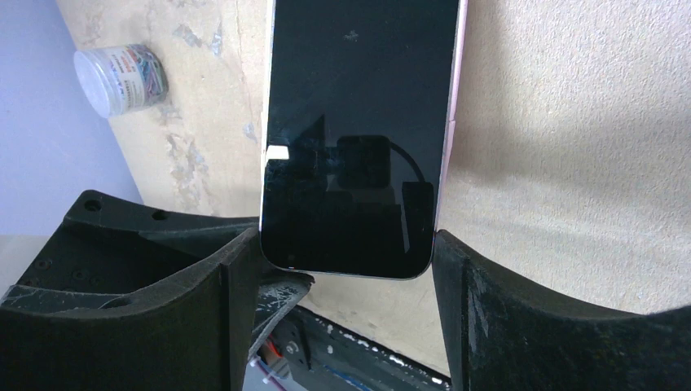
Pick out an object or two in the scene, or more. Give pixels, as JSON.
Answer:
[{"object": "clear jar", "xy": [121, 76]}]

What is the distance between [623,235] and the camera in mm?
147

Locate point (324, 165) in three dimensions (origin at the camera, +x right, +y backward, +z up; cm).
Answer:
(-1.1, -14.0, 1.4)

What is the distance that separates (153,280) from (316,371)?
0.250 metres

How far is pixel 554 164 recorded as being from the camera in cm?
15.3

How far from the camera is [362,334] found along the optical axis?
1.010ft

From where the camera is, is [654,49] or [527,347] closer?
[527,347]

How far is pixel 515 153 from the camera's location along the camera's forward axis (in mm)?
161

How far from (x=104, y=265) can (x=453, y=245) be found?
0.169 metres

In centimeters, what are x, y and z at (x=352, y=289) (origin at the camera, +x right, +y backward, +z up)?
(0.0, -28.8, -7.2)

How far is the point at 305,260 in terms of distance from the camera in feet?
0.464

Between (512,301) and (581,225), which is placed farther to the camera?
(581,225)

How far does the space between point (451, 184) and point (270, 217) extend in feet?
0.325

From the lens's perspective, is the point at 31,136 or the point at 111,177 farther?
the point at 111,177

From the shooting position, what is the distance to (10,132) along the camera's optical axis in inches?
17.29

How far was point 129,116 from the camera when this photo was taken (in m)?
0.437

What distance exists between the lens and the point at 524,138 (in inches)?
6.13

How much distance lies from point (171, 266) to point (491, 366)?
0.539ft
